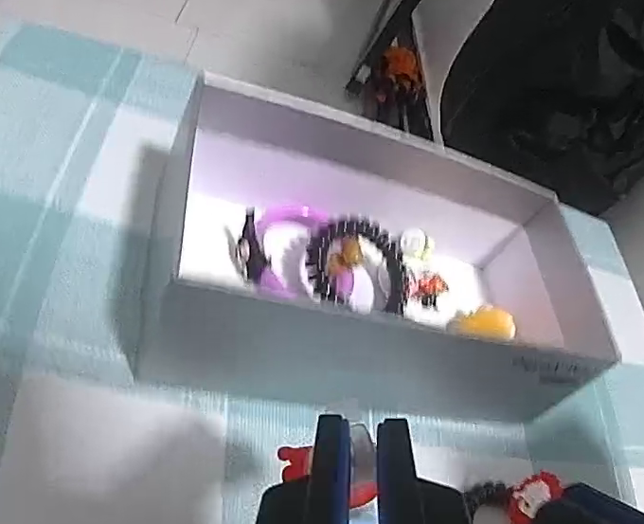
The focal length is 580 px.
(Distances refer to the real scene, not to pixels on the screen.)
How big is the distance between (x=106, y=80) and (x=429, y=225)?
0.182 meters

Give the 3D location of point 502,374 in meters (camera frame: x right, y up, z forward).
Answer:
(0.068, -0.042, 0.211)

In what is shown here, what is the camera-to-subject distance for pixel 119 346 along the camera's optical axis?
7.81 inches

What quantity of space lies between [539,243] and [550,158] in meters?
0.299

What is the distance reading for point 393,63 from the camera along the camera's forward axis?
1.166 m

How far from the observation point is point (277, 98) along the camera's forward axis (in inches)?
8.80

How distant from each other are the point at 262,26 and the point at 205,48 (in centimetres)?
19.7

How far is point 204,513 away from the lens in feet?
0.573

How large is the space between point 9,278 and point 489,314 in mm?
205

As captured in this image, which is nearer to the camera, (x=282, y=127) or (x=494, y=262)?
(x=282, y=127)

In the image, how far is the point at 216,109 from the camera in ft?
0.725

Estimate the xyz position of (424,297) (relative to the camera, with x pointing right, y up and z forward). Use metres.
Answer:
(0.048, -0.016, 0.268)

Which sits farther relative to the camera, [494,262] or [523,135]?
[523,135]

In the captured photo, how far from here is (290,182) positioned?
25.4 centimetres

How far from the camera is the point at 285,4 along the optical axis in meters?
1.329

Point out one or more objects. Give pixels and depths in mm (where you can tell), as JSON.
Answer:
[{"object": "open grey box", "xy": [359, 346], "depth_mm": 183}, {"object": "black spiral tie", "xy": [349, 256]}, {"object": "black backpack", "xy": [634, 28], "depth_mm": 428}]

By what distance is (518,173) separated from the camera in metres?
0.564

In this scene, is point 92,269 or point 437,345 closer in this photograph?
point 437,345
